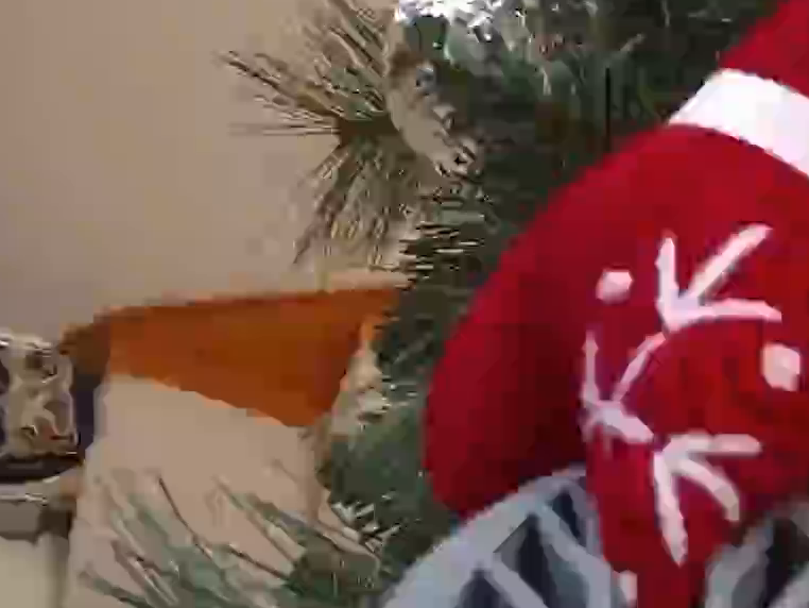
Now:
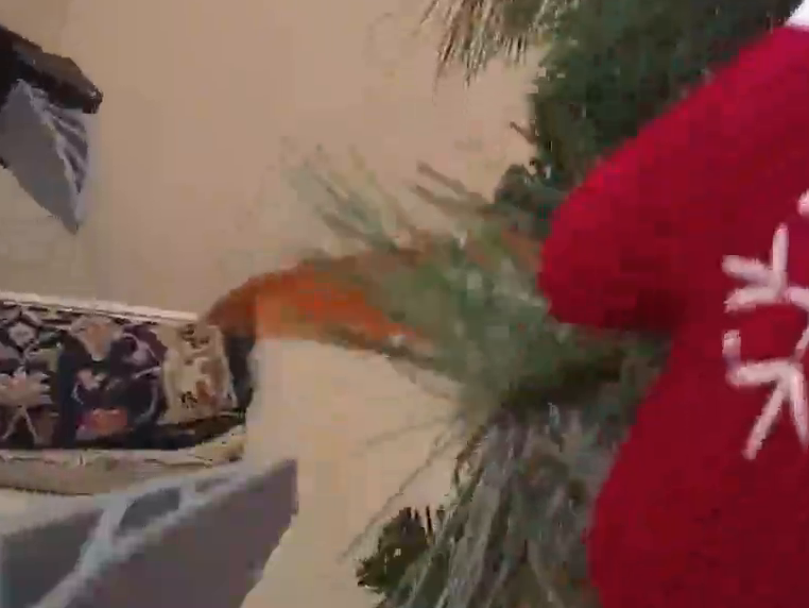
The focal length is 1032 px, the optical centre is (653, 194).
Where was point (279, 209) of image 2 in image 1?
[147, 245]
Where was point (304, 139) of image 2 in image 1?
[181, 178]
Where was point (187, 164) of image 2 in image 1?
[56, 189]
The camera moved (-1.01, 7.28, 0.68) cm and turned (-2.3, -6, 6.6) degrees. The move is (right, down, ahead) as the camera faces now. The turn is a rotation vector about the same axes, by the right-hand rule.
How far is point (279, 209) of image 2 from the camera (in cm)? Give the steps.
Same point in image 1: (147, 245)
Lens distortion: too large to triangulate
Estimated depth ≈ 166.9 cm
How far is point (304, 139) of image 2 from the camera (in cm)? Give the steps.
Same point in image 1: (181, 178)
Lens distortion: too large to triangulate
Estimated depth ≈ 162.4 cm
